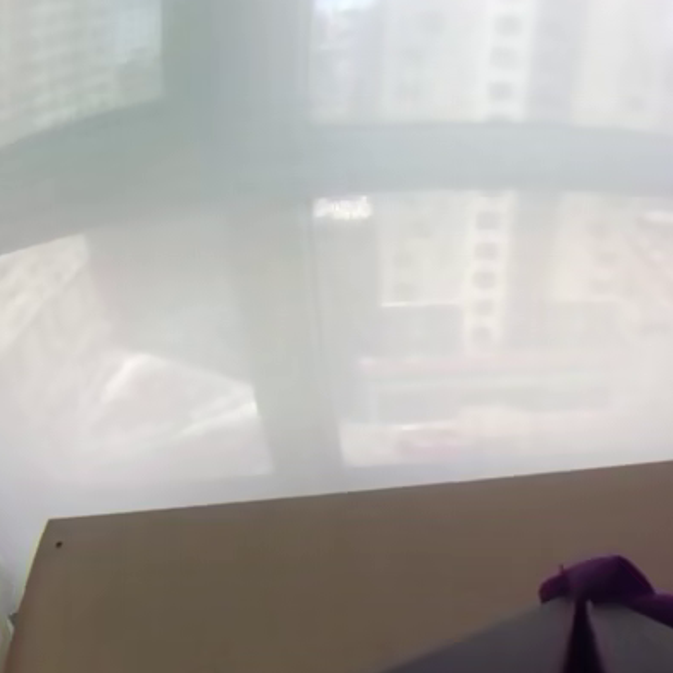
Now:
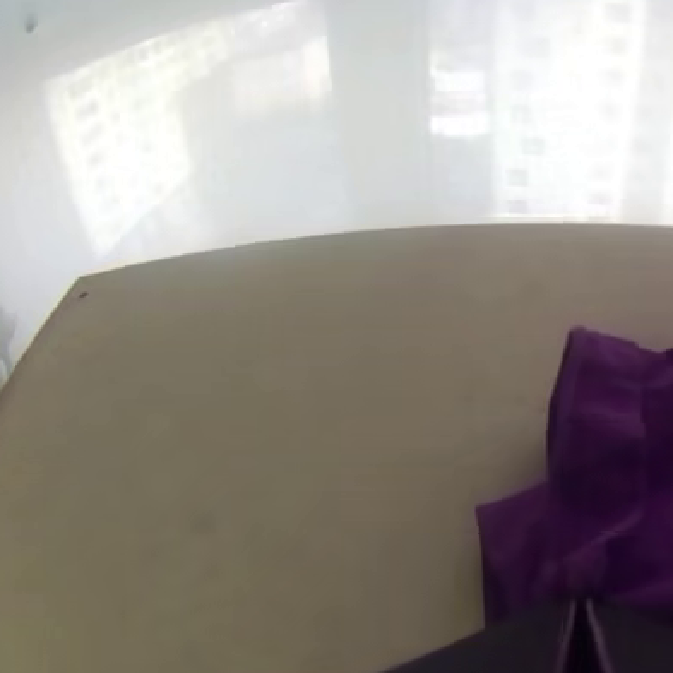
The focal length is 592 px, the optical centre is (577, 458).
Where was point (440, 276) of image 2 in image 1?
[356, 550]
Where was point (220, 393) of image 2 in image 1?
[214, 662]
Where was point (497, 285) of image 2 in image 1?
[399, 558]
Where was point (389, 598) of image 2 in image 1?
out of view
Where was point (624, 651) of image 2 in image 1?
on the gripper
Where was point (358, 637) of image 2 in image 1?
out of view
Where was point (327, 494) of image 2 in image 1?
out of view
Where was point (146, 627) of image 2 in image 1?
out of view
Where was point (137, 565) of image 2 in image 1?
out of view
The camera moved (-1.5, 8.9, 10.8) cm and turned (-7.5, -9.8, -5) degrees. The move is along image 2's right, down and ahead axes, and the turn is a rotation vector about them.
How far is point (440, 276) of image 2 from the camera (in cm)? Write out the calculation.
Match in image 1: (356, 550)
Lens distortion: too large to triangulate
Estimated depth ≈ 27.3 cm
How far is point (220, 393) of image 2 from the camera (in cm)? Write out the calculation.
Match in image 1: (214, 662)
Lens distortion: too large to triangulate
Estimated depth ≈ 21.6 cm
